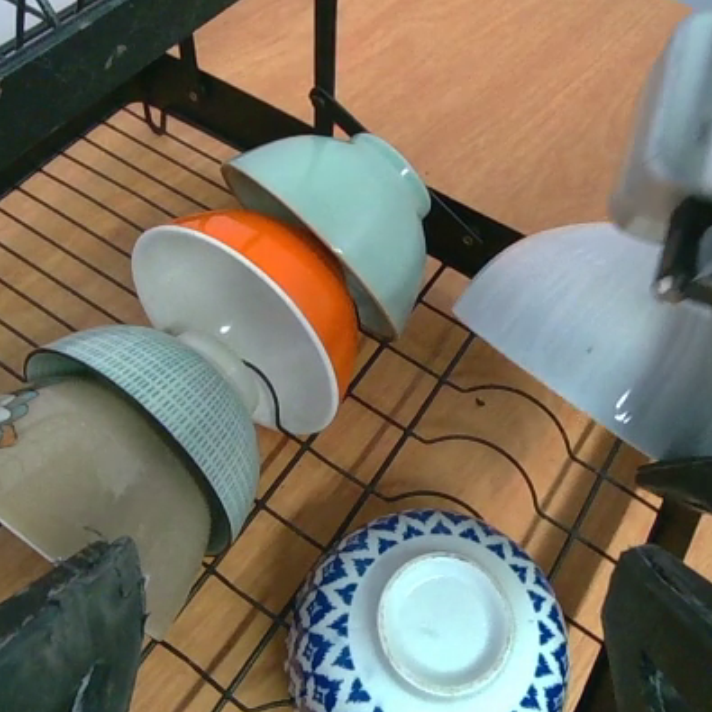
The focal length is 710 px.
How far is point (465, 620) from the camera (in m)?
0.250
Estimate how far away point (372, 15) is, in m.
0.570
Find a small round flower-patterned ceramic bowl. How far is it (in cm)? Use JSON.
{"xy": [429, 637], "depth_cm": 24.6}
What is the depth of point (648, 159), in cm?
12.4
